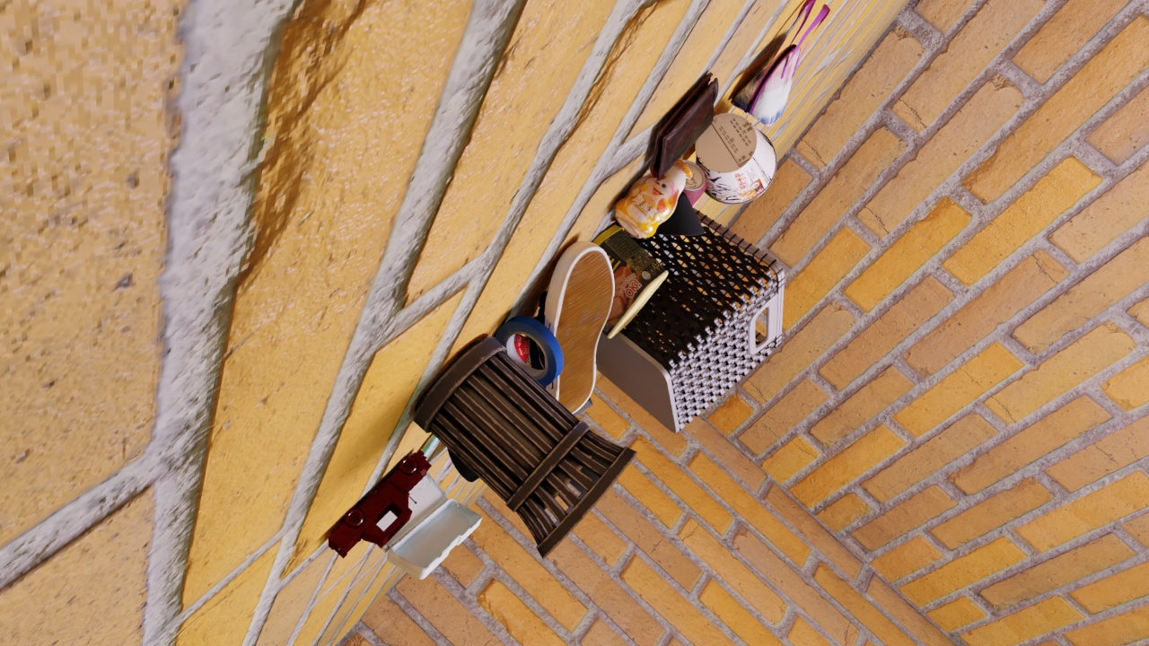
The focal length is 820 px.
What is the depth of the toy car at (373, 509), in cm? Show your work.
Edge pixels: (430, 463), (338, 555)
Physical size ≈ 17.9 cm
Apparent size = √((430 - 338)² + (555 - 463)²) = 130 px
Depth = focal length · physical size / apparent size = 820 · 17.9 / 130 = 112.9 cm
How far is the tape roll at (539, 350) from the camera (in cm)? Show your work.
Edge pixels: (504, 321), (559, 376)
Physical size ≈ 9.6 cm
Apparent size = √((559 - 504)² + (376 - 321)²) = 78 px
Depth = focal length · physical size / apparent size = 820 · 9.6 / 78 = 100.9 cm
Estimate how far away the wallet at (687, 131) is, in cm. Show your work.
Edge pixels: (711, 74), (656, 178)
Physical size ≈ 13.9 cm
Apparent size = √((711 - 656)² + (178 - 74)²) = 118 px
Depth = focal length · physical size / apparent size = 820 · 13.9 / 118 = 96.6 cm
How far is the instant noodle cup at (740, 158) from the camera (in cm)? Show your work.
Edge pixels: (735, 112), (735, 204)
Physical size ≈ 13.4 cm
Apparent size = 204 - 112 = 92 px
Depth = focal length · physical size / apparent size = 820 · 13.4 / 92 = 119.4 cm
